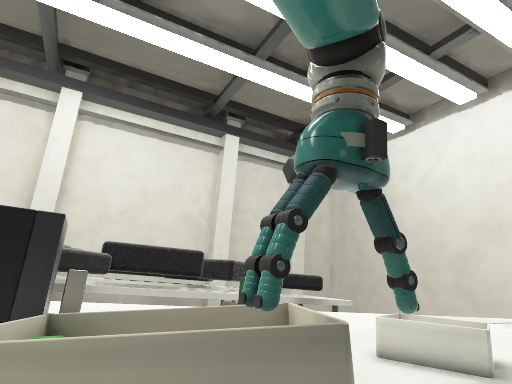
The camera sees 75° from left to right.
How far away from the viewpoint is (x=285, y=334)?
0.197 metres

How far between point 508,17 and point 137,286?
428.1 centimetres

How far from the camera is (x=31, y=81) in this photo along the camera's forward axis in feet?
16.189

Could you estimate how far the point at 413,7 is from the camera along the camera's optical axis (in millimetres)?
3687

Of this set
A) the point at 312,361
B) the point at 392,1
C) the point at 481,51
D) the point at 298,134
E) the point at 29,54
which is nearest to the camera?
the point at 312,361

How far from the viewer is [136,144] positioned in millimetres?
5611

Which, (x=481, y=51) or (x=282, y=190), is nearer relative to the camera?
(x=481, y=51)

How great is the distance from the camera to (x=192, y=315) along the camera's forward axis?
0.357 m

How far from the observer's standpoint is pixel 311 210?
237 mm

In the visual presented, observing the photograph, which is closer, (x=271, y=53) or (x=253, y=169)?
(x=271, y=53)

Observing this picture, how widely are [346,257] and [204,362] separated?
6.806m

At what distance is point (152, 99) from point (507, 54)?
5361mm

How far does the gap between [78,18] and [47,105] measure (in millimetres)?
1554

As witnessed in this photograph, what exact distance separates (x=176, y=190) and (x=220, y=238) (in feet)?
3.734

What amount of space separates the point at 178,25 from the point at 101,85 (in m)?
2.343

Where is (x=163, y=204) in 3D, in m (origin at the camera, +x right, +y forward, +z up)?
(-1.574, 5.621, -0.213)

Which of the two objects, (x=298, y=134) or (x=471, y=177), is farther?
(x=298, y=134)

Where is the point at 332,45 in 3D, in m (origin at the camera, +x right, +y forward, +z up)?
(0.068, 0.294, 0.130)

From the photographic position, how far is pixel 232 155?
6.148m

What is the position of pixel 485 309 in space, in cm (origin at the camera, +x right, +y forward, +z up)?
(294.2, 423.5, -150.6)

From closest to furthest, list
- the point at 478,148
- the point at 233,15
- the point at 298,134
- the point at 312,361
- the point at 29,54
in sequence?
the point at 312,361
the point at 233,15
the point at 478,148
the point at 29,54
the point at 298,134

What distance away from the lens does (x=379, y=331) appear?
0.516 metres

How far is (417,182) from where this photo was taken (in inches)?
216.03
